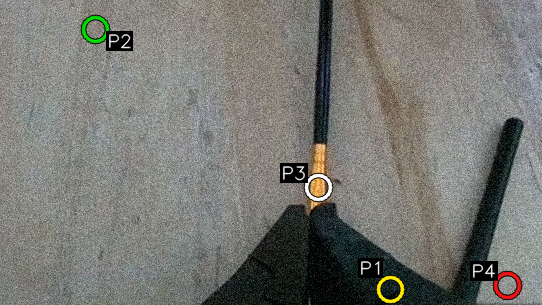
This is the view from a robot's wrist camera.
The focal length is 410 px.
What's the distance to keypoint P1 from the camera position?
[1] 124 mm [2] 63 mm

[2]

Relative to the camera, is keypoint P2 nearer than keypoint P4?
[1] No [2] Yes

[1]

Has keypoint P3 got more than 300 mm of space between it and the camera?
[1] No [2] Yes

[1]

